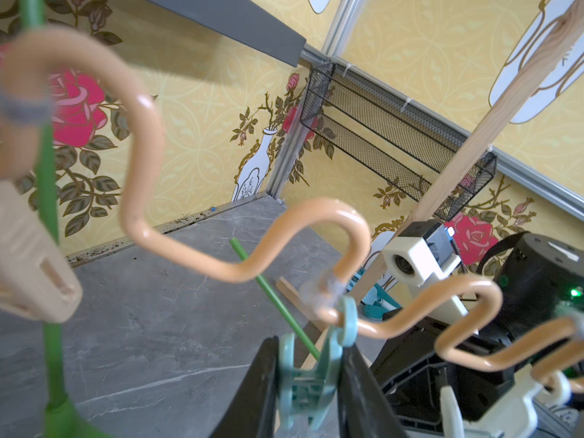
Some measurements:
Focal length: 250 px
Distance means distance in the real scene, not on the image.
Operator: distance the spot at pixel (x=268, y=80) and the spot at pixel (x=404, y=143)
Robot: Around 35.4 cm.
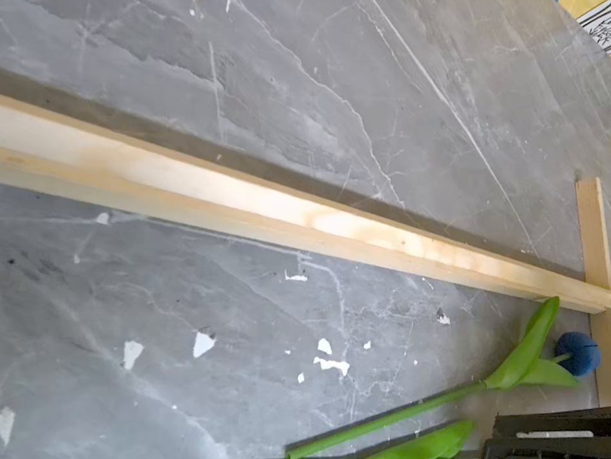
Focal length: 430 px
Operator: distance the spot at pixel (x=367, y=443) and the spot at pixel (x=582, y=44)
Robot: Around 59.8 cm.
